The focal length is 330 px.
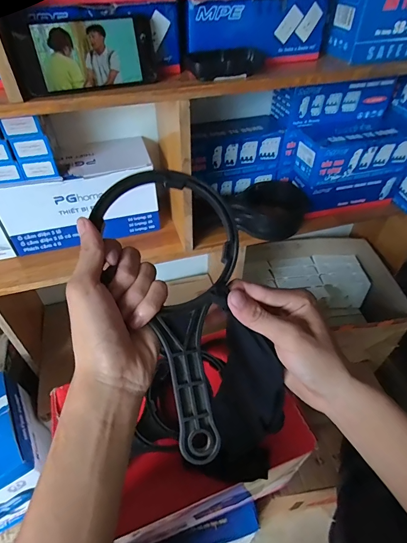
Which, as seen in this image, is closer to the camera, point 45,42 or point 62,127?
point 45,42

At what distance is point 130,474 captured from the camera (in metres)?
0.472

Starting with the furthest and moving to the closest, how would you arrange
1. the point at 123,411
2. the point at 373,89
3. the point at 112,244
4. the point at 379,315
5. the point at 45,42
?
the point at 379,315, the point at 373,89, the point at 45,42, the point at 112,244, the point at 123,411

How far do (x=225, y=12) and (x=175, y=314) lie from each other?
0.432m

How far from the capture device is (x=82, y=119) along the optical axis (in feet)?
2.103

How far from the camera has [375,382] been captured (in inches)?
37.08

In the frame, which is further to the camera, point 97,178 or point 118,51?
point 97,178

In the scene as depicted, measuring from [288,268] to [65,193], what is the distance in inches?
26.30

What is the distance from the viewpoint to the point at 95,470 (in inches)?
8.92

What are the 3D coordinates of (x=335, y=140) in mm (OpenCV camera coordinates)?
(260, -258, 662)

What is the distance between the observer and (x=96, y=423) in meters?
0.234

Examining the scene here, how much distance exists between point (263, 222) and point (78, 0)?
1.430ft

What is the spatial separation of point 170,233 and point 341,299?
64.7 centimetres

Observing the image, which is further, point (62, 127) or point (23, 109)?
point (62, 127)

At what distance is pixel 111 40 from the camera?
0.425 meters

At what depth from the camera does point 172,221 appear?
0.728 metres

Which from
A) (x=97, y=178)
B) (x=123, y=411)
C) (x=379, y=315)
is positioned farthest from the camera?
(x=379, y=315)

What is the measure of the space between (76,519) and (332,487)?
2.349 ft

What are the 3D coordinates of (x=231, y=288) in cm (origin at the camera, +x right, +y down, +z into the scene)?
(2.4, 1.4, 28.9)

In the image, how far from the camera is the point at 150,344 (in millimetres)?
271

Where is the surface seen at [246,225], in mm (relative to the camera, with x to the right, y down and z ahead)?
(89, -96, 697)

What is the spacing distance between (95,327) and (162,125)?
1.795 feet

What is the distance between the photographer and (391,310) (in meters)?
0.905
